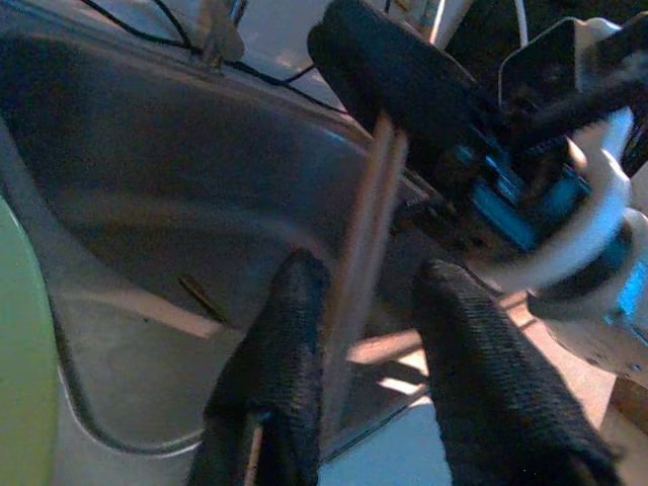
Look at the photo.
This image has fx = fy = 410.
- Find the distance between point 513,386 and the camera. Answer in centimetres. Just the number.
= 6.0
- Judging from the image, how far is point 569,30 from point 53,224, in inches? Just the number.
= 8.5
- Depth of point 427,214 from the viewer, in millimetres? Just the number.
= 148
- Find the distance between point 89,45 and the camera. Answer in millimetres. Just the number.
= 349
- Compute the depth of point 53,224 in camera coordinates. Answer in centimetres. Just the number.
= 16.0
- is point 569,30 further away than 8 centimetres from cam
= yes
